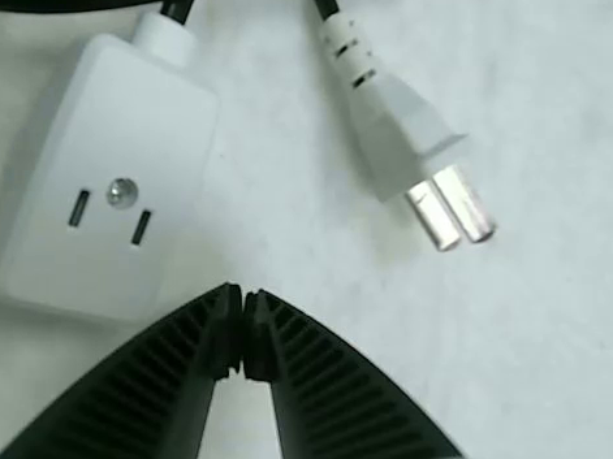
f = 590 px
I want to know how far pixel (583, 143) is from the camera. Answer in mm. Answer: 139
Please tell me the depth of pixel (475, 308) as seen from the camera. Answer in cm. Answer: 14.1
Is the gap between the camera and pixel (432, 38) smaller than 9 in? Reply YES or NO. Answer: YES
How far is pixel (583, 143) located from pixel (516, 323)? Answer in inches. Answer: 1.8
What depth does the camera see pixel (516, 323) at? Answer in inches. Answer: 5.6
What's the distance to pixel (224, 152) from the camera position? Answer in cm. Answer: 12.7
